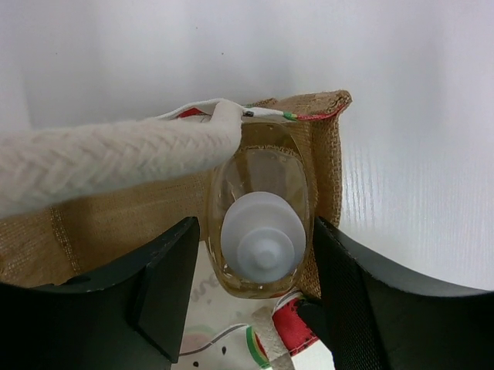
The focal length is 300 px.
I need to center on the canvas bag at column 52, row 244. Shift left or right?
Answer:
Looks like left.
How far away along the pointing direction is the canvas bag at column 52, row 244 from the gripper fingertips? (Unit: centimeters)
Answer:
About 2.3 cm along the axis.
